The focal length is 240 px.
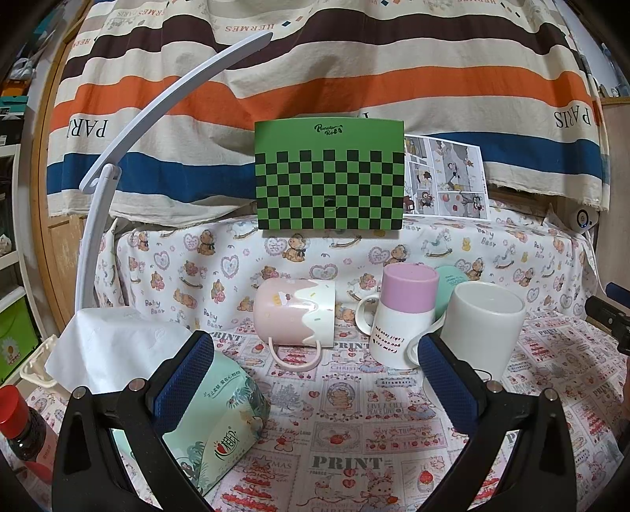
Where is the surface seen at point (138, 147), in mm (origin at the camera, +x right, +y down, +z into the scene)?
(-270, -179, 269)

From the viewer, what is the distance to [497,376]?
0.494ft

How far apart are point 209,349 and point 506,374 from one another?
30.9cm

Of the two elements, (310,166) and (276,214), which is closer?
(310,166)

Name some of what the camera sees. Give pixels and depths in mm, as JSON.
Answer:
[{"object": "tissue pack", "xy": [221, 425], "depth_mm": 140}, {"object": "lilac-topped mug", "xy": [402, 315], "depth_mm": 232}, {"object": "tablecloth", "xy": [354, 425], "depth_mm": 175}, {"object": "white cup", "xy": [482, 327], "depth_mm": 146}, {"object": "pink-and-white cup", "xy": [293, 315], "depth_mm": 256}]

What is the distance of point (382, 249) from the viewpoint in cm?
29.9

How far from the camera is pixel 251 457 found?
5.55 inches

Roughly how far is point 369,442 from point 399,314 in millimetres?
130

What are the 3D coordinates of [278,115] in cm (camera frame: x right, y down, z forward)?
(-5.1, -21.6, 30.4)

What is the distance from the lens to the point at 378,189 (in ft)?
0.85

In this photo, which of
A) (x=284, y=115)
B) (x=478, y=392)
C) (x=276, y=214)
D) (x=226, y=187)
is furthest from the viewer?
(x=226, y=187)

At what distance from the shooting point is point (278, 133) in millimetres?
244

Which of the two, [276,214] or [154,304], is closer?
[276,214]

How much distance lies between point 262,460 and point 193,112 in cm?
41.4

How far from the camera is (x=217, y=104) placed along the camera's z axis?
28.0cm

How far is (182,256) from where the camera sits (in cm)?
32.8

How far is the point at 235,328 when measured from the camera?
1.078 ft

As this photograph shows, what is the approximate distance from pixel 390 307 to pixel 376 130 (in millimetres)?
194
